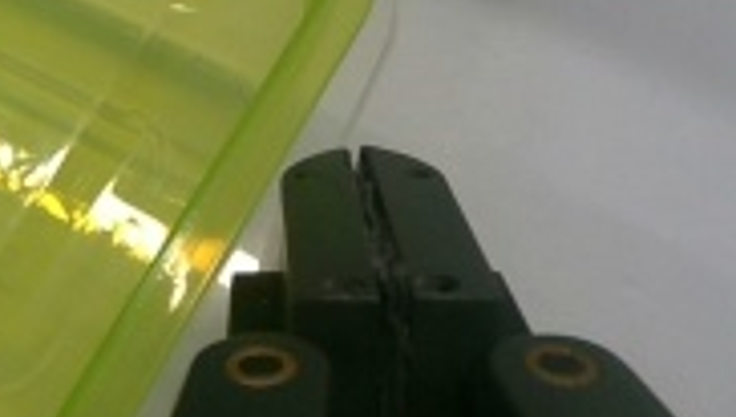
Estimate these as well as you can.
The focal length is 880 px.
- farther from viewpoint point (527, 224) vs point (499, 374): Point (527, 224)
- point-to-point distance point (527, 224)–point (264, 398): 4 inches
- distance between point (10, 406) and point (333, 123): 3 inches
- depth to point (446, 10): 7 inches
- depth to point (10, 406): 5 inches
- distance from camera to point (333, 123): 6 inches
